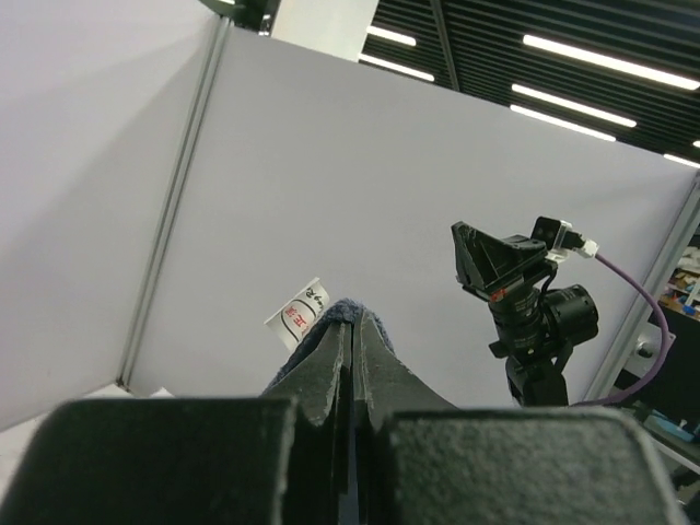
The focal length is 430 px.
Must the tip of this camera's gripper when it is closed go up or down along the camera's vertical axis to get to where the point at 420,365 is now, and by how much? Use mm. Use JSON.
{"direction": "down", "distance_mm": 200}

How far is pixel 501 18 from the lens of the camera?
2946mm

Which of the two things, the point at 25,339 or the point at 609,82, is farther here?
the point at 609,82

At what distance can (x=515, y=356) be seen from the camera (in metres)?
0.556

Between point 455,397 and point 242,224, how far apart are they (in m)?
0.618

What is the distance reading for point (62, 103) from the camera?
28.52 inches

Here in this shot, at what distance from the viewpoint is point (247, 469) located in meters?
0.031

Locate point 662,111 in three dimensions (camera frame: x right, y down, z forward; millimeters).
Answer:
(2362, -1181, 3272)

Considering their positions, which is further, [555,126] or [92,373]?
[92,373]

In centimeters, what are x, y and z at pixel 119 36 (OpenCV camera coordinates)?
(-43.1, -41.4, 77.2)

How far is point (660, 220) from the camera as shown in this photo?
2.500 ft

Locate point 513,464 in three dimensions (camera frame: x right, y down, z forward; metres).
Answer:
(0.011, 0.014, 0.031)

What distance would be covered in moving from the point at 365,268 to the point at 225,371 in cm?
45.0

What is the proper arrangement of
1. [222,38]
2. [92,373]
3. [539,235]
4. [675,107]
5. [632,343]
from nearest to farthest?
[539,235]
[632,343]
[222,38]
[92,373]
[675,107]

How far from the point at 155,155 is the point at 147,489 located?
106.5 centimetres

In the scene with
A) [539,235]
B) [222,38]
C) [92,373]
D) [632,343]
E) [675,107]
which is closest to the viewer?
[539,235]

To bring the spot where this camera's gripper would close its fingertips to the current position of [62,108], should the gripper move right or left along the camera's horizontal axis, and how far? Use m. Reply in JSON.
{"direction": "left", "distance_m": 0.502}

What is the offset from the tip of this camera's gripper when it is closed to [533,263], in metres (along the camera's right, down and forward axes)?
(0.212, -0.020, 0.358)

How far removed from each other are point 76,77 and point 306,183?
45.7cm

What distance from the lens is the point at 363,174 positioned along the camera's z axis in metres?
0.914

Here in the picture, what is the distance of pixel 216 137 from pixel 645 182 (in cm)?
89.8

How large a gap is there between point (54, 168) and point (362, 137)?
0.581m

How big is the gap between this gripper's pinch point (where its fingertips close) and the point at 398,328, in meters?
0.790

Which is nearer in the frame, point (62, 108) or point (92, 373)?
point (62, 108)

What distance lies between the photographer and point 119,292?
3.364ft

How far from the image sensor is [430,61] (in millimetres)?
4025

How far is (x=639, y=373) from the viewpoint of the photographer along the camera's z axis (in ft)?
2.945
